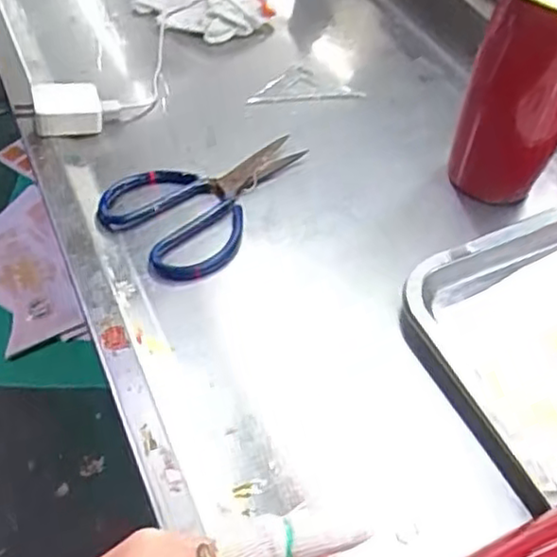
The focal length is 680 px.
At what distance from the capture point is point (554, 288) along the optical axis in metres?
0.504

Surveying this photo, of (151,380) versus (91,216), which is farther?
(91,216)

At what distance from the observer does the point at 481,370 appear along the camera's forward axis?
0.474 metres

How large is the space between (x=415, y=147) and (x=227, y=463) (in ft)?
1.172

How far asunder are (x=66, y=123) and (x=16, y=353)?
1.009ft

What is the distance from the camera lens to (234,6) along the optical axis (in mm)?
724

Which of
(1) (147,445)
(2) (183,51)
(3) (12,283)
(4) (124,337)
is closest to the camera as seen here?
(1) (147,445)

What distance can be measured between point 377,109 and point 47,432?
81.5 cm

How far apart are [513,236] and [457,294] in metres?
0.064

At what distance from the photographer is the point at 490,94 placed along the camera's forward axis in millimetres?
519

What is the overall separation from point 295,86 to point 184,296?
28.5 centimetres

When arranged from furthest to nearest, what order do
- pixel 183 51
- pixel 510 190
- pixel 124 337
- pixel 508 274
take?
pixel 183 51, pixel 510 190, pixel 508 274, pixel 124 337

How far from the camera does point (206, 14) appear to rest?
2.395 feet

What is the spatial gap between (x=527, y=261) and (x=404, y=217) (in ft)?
0.369

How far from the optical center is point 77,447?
45.18 inches

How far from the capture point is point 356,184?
0.581 meters

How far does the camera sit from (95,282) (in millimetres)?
482

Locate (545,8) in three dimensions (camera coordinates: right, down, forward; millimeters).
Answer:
(181, -184, 466)

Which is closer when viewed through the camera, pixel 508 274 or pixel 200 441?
pixel 200 441

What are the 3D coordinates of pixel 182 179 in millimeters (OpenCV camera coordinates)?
(-78, -81, 554)

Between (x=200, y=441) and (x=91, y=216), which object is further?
(x=91, y=216)

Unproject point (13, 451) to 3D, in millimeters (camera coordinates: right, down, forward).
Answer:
(-450, 294, 1142)

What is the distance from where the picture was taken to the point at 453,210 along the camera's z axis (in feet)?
1.941
